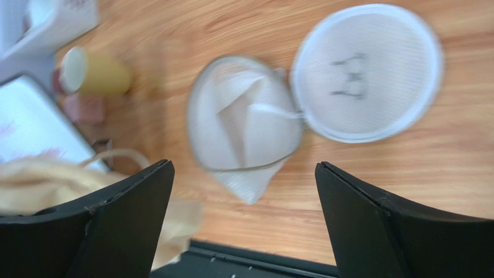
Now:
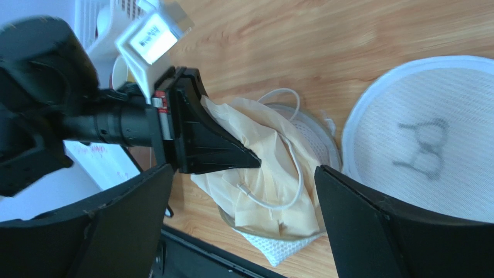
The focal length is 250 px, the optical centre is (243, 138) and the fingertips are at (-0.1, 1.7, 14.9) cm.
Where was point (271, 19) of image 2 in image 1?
[239, 16]
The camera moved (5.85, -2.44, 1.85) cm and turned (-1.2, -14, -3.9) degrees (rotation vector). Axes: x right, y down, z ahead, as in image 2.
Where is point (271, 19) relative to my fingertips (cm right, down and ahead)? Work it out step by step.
Same point in image 1: (239, 16)
Lens distortion: small
With the camera's turn undone = (239, 16) rotated by (1.2, 14, 3.9) degrees = (310, 8)
Parallax in x = 310 - 271 = 39 px
Pixels from centre = 310 - 243 = 67 px
Depth = (focal length * move right - pixels from centre * move ahead) / parallax = (250 * 5.85 - 67 * 1.85) / 39 = (1462.5 - 123.95) / 39 = 1338.55 / 39 = 34.3 cm
Right of the camera = (x - centre x) * depth / focal length = (271 - 243) * 34.3 / 250 = 3.8 cm
Down from the camera = (y - centre y) * depth / focal length = (19 - 138) * 34.3 / 250 = -16.3 cm
From the fingertips = (right, down, depth) - fingertips = (3.8, -16.3, 34.3) - (-0.1, 1.7, 14.9) = (3.9, -18.0, 19.4) cm
Between the fingers? no
